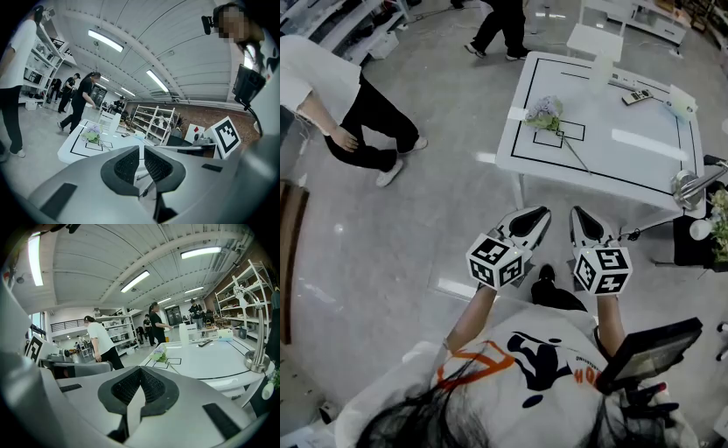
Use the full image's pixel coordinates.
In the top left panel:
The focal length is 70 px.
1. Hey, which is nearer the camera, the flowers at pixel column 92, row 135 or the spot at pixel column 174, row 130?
flowers at pixel column 92, row 135
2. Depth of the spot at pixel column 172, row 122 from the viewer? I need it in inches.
106
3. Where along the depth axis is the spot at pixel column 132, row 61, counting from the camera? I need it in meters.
2.17
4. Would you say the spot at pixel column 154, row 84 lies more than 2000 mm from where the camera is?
yes
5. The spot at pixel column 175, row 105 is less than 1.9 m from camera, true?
no
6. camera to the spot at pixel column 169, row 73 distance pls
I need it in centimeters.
207
